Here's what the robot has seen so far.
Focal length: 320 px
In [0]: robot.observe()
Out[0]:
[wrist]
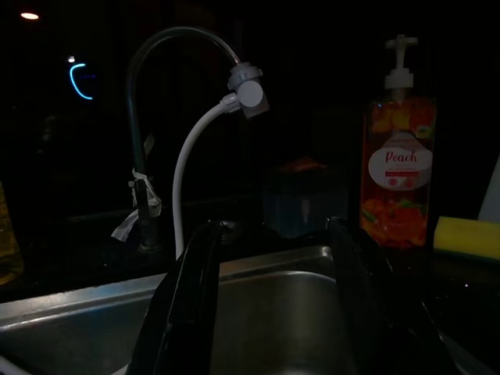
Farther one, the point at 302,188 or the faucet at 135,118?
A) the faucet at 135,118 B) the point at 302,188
B
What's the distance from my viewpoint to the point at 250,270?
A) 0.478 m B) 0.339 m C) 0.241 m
A
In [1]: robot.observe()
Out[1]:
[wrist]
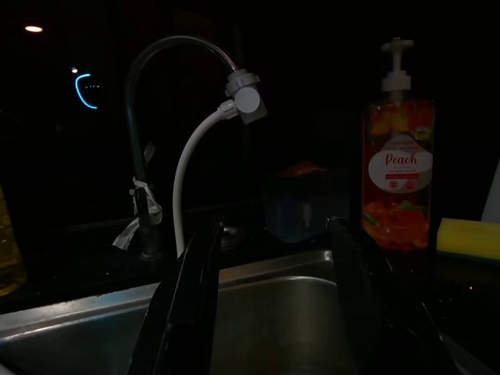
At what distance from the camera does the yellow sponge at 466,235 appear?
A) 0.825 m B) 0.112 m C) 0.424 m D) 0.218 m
C
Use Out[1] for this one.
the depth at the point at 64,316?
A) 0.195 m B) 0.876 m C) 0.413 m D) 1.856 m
C
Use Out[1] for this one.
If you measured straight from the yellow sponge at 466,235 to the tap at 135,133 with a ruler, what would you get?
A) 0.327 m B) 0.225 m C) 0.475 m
C
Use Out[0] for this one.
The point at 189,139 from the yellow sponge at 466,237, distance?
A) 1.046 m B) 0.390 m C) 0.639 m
B
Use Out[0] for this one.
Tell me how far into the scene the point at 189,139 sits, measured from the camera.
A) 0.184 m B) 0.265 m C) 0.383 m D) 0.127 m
C
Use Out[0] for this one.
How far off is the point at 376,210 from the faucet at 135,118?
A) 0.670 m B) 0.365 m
B
